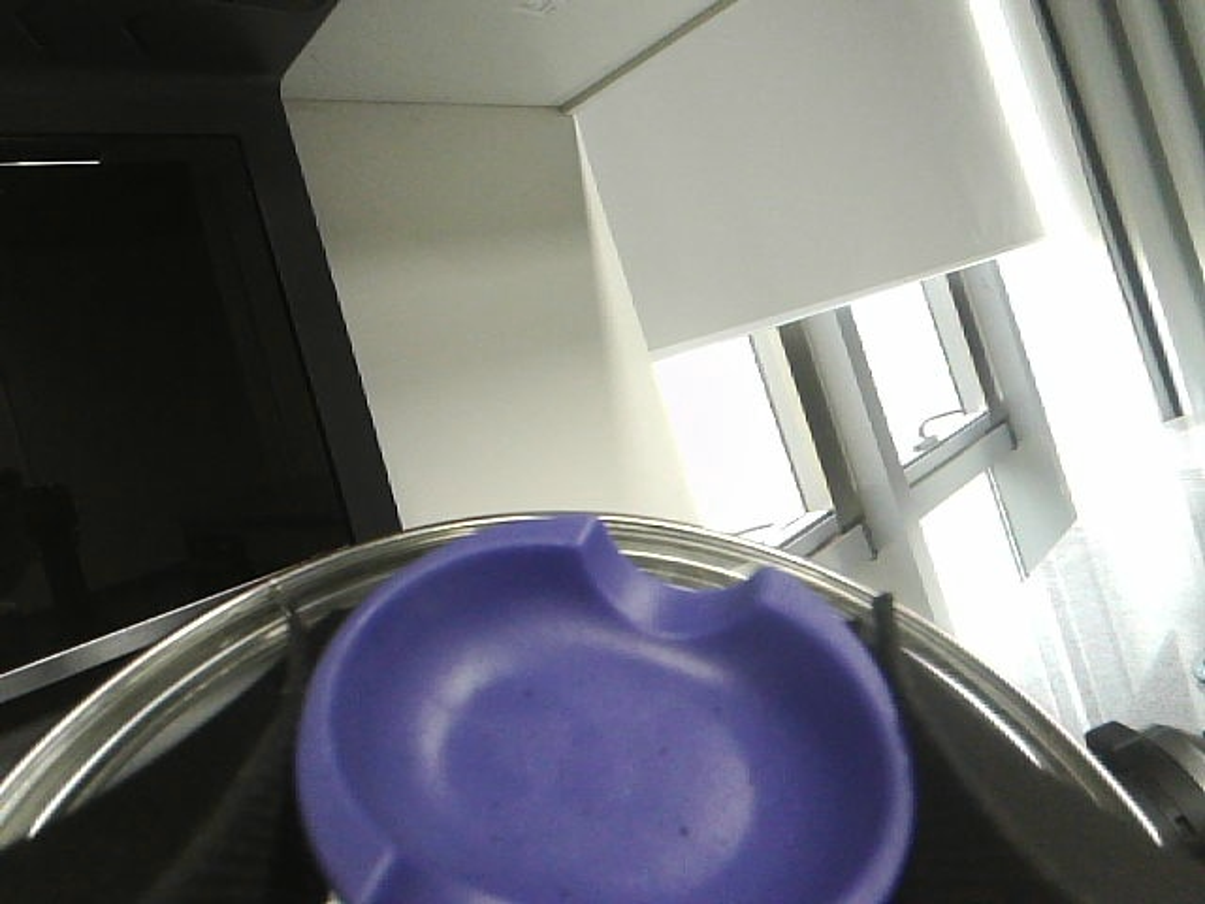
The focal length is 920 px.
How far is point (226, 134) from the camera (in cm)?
51.0
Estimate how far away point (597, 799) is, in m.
0.083
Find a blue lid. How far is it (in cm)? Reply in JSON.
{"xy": [541, 724], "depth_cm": 8.8}
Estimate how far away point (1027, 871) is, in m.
0.066
